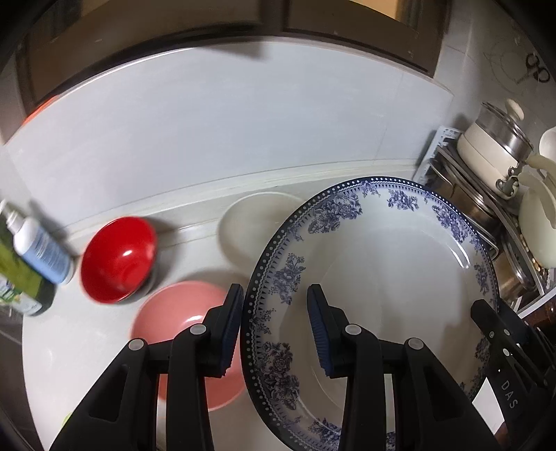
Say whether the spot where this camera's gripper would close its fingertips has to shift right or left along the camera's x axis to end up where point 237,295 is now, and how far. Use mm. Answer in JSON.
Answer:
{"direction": "left", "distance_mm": 19}

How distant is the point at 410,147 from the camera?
339 mm

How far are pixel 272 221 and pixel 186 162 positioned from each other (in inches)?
5.53

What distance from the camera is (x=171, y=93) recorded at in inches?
6.56

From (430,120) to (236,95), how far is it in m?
0.369

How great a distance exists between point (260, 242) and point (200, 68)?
231 mm

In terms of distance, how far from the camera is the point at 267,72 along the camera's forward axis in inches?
7.18

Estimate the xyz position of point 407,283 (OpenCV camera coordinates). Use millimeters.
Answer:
(91, 33, 125)

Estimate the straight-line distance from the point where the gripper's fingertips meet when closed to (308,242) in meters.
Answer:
0.037

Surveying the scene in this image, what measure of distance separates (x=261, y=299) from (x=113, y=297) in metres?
0.206

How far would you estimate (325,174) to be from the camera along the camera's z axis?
325 millimetres

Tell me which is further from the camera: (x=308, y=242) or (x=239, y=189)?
(x=239, y=189)

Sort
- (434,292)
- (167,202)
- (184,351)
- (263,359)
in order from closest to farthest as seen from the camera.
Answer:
1. (184,351)
2. (263,359)
3. (434,292)
4. (167,202)

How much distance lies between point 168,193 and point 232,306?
233 mm

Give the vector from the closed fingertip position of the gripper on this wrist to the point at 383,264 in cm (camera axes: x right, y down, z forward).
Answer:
(7.4, -1.5, 0.2)

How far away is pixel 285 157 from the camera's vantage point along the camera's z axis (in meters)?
0.288

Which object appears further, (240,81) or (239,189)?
(239,189)

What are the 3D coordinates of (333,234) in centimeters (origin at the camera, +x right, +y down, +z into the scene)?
(3.8, -0.1, 13.8)

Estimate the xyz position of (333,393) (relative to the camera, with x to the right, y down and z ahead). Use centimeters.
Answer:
(3.5, 9.4, 9.9)

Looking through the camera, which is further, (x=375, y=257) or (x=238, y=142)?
(x=238, y=142)

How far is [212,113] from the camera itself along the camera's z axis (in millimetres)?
204

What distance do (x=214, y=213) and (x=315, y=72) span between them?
23.7 centimetres

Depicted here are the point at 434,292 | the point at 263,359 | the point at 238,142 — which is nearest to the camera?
the point at 263,359

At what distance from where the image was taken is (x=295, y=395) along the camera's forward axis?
9.4 cm

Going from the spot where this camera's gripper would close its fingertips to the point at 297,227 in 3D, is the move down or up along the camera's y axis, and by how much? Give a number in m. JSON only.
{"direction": "up", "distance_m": 0.040}

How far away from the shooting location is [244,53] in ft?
0.516

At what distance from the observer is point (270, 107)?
0.721 ft
